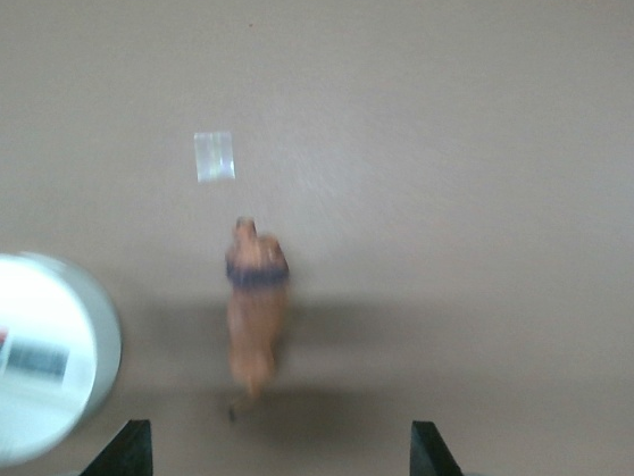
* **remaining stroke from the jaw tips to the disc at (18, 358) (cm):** 9.5
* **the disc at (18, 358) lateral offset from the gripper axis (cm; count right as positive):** -16.3
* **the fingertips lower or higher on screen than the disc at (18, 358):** lower
